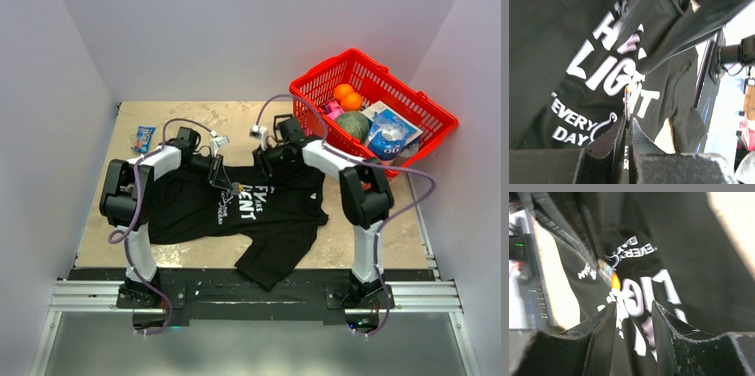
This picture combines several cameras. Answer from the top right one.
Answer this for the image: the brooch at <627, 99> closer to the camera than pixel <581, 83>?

yes

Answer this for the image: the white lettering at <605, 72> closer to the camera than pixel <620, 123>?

no

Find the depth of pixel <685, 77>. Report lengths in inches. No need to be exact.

14 in

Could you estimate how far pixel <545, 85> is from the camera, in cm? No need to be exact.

14 cm

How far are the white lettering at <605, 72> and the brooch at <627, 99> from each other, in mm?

67 mm

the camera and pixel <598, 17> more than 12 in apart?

no

